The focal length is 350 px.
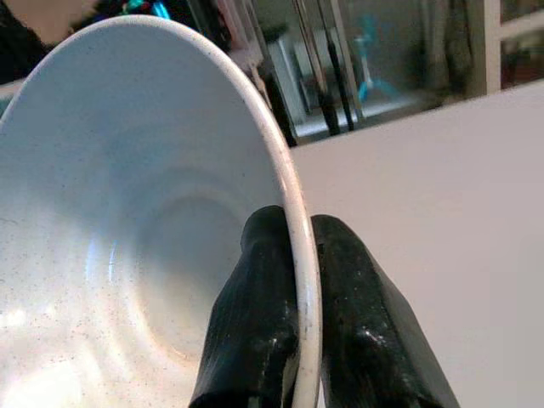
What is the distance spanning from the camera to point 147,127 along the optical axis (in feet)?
0.422

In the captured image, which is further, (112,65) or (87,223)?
(87,223)

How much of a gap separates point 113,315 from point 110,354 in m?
0.015

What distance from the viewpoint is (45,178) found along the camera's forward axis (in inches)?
5.43

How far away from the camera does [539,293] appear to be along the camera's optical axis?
0.749 ft

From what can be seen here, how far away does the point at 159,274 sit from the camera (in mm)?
142

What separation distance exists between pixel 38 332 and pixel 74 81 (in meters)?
0.103

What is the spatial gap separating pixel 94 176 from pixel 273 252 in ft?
0.351

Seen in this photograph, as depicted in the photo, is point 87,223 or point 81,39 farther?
point 87,223

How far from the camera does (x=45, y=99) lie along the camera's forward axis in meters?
0.121

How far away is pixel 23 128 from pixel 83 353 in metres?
0.091

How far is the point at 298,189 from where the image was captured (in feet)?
0.214

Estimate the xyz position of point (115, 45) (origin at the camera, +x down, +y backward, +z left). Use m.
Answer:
(-0.046, -0.102, 0.047)

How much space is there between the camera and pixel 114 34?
0.322ft

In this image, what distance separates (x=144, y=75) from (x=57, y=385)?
0.404 ft

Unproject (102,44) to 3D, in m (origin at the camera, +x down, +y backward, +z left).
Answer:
(-0.046, -0.103, 0.051)

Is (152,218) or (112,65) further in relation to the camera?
(152,218)

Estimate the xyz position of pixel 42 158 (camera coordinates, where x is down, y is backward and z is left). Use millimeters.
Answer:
(-16, -134, 90)

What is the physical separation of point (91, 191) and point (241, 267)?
104 mm

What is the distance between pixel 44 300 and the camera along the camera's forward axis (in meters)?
0.144

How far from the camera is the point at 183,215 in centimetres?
13.8
